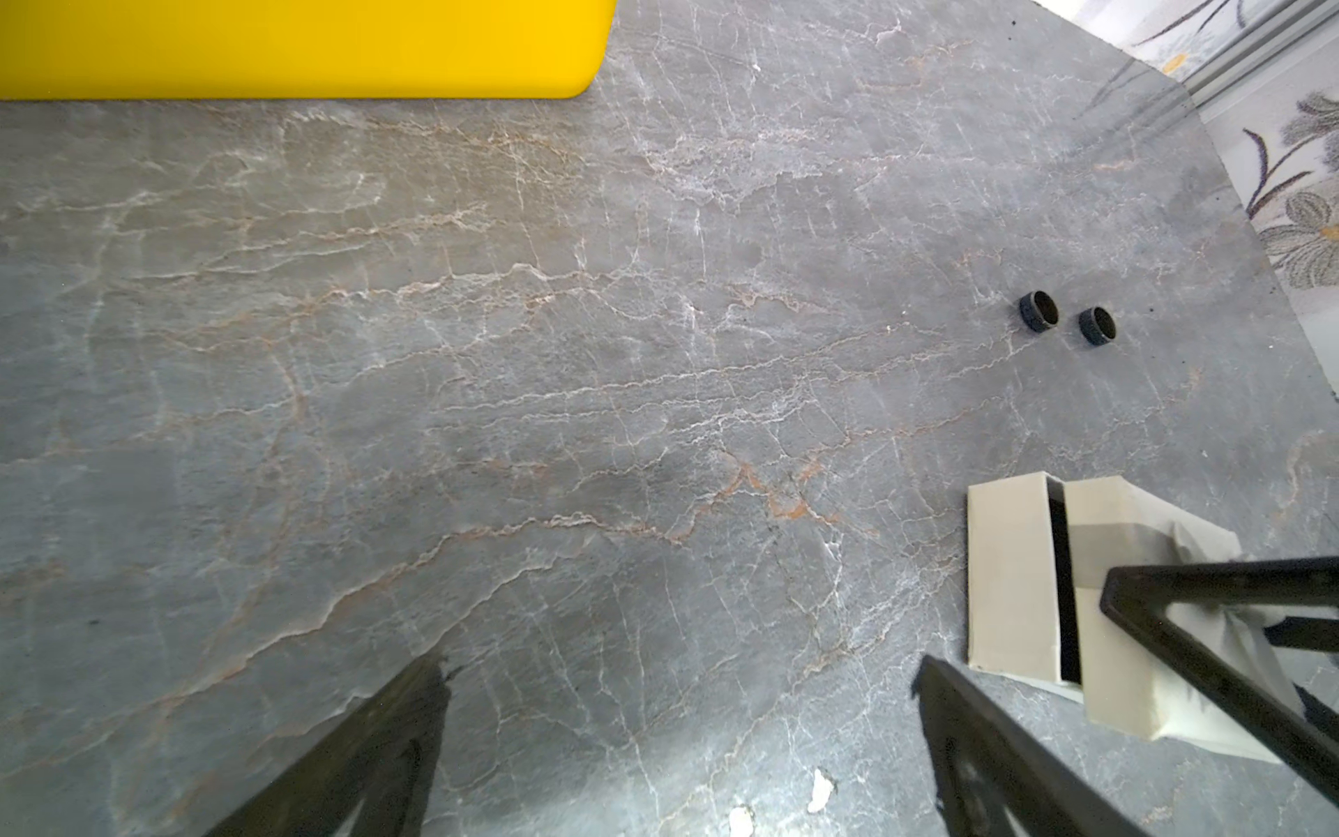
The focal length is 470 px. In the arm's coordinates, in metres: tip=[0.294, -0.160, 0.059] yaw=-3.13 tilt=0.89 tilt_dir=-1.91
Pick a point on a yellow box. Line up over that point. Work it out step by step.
Yellow box: at (192, 56)
Going straight down, the gripper lands at: (615, 651)
Gap right in the image ≈ -0.127 m
Gap up in the image ≈ 0.142 m
Image right, in the arm's axes = (cos(yaw), sin(yaw)) = (cos(-3.13), sin(-3.13)) = (-1.000, -0.012)
Image up, in the arm's axes = (-sin(yaw), cos(yaw)) = (0.012, -1.000)
Move = gap right × image right + gap up × image up = -0.127 × (-1.000, -0.012) + 0.142 × (0.012, -1.000) = (0.129, -0.140) m
Target = tip + move = (0.294, -0.160) + (0.129, -0.140) = (0.423, -0.300) m
Length of the move = √(0.129² + (-0.140)²) = 0.190 m
Lined up before the move (within 0.02 m)? 0.190 ≥ 0.02, so no
